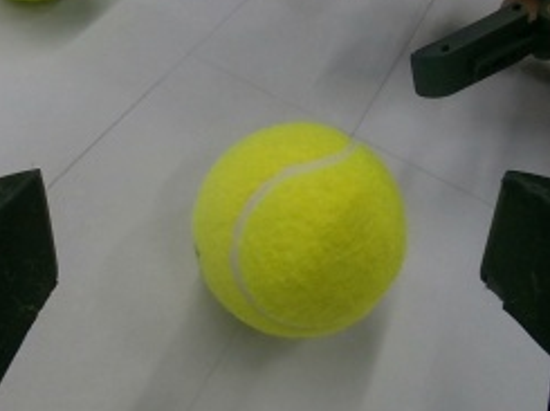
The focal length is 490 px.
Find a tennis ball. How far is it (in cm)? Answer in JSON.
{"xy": [299, 227], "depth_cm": 12.7}
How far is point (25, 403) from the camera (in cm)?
14.9
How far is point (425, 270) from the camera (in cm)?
19.9
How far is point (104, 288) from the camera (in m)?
0.173
